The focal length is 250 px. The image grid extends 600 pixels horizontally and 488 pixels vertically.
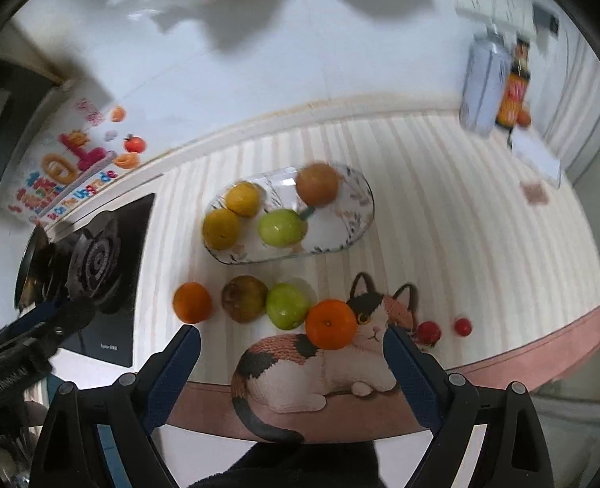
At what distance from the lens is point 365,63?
0.353 m

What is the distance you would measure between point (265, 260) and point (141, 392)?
0.977 ft

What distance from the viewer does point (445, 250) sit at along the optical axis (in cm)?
31.8

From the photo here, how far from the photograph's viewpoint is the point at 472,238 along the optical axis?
31.3 centimetres

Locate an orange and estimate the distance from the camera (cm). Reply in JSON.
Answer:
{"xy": [192, 302], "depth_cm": 32.6}

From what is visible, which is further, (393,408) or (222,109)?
(222,109)

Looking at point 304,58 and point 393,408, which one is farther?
point 304,58

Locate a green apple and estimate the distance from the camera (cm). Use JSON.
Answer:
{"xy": [283, 227], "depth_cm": 33.1}

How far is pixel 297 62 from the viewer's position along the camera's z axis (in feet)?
1.155

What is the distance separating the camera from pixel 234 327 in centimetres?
34.3

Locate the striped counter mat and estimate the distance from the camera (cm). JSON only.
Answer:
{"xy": [472, 236], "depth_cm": 31.4}

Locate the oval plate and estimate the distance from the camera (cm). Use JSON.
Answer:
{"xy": [356, 236], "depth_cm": 32.9}

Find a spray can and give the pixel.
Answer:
(484, 88)

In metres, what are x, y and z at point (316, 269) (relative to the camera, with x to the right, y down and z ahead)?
(0.024, 0.037, 0.352)

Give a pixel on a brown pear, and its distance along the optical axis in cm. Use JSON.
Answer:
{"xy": [245, 299], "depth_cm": 30.0}

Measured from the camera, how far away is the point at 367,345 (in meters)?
0.293

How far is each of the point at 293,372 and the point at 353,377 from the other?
0.264ft

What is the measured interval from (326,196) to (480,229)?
0.255 metres

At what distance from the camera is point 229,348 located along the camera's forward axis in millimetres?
331

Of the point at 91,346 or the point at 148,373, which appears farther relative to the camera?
the point at 91,346

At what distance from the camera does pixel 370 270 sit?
333 millimetres

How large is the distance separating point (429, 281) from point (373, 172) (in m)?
0.204

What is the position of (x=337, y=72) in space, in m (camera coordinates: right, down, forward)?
(0.072, -0.320, 0.375)
